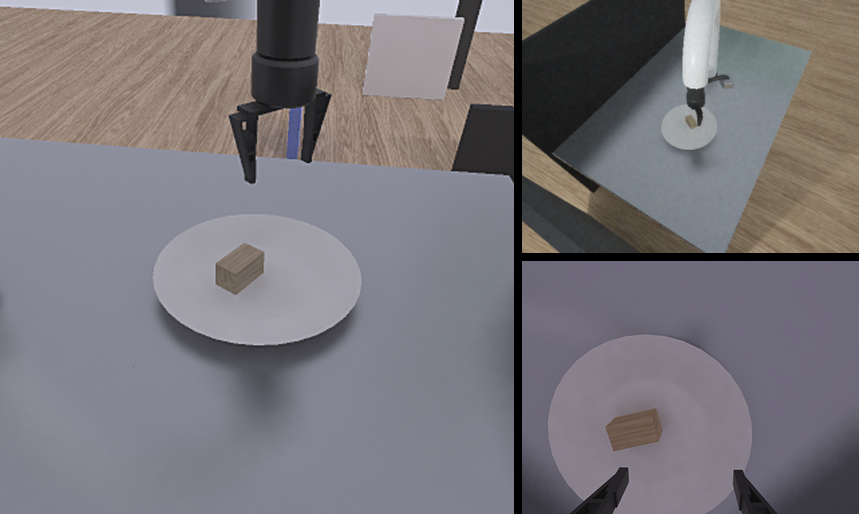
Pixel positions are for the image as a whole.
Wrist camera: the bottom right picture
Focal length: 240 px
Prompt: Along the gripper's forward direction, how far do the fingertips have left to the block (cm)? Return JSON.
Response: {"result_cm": 8.9}

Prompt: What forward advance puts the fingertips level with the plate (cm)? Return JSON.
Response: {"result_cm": 12.1}

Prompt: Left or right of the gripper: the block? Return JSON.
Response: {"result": "left"}

